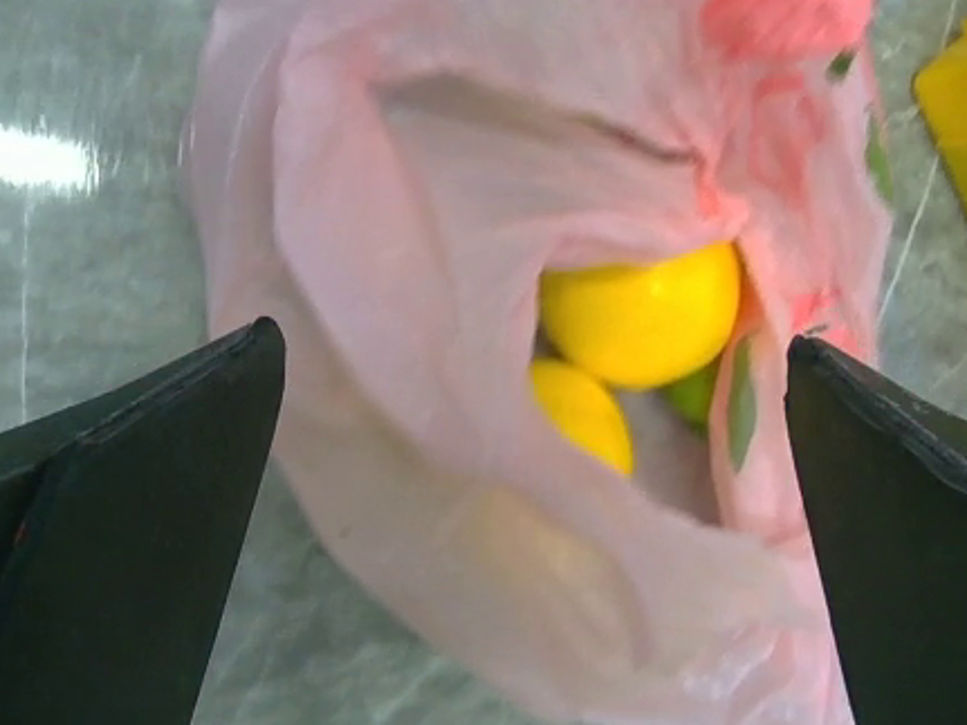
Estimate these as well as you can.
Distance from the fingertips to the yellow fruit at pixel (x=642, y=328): 6.3 inches.
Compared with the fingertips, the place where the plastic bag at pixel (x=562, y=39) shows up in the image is higher.
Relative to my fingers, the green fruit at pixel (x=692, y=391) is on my right.
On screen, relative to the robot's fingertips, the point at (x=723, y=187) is higher.
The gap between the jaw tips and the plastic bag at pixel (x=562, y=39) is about 4.4 inches.
